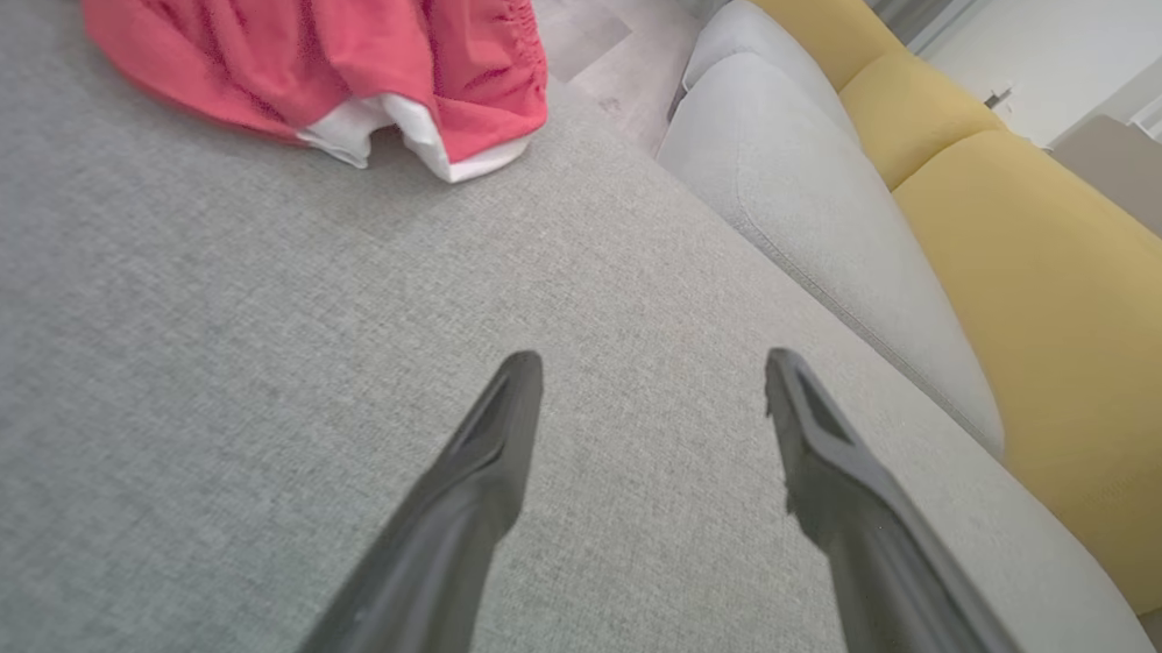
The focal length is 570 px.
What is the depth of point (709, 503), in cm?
21.7
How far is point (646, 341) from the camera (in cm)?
25.1
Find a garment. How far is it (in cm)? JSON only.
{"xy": [291, 19], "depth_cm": 17.5}
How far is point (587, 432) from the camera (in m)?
0.200
